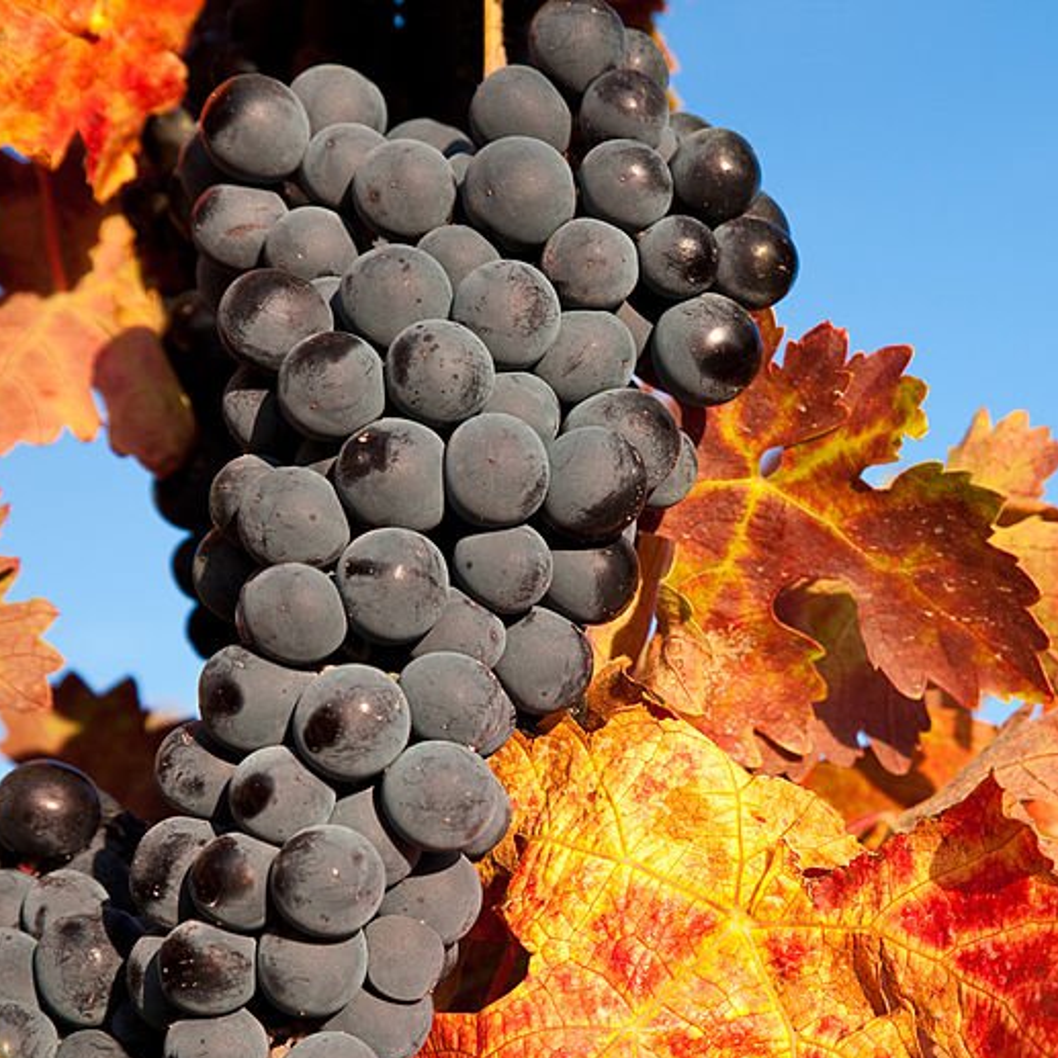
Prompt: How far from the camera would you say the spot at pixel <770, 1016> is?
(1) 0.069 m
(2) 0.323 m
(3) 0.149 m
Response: (2) 0.323 m

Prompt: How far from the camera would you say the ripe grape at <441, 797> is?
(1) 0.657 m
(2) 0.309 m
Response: (2) 0.309 m

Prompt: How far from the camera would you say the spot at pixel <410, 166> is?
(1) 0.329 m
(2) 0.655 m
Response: (1) 0.329 m

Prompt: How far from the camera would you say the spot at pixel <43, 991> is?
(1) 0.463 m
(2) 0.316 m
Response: (2) 0.316 m

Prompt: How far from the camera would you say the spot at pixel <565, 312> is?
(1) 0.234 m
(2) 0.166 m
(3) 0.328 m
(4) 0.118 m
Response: (3) 0.328 m

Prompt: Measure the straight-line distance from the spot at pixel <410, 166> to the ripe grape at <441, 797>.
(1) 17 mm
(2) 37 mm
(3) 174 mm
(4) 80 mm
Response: (4) 80 mm

